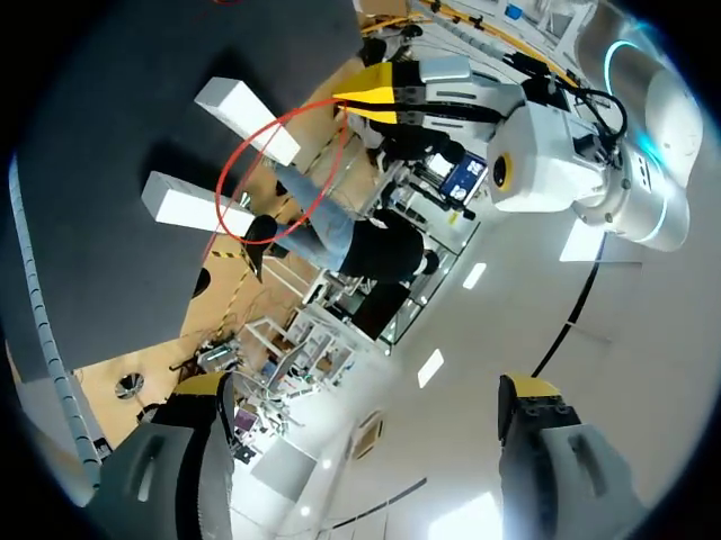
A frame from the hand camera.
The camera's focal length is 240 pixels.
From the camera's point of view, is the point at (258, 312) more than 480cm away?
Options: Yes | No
No
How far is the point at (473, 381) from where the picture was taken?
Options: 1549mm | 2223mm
2223mm
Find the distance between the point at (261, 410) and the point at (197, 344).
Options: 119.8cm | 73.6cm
119.8cm
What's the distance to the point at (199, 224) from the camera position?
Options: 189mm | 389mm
389mm
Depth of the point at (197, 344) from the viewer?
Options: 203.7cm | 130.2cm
203.7cm
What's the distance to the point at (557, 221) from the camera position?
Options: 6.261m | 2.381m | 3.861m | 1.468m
2.381m
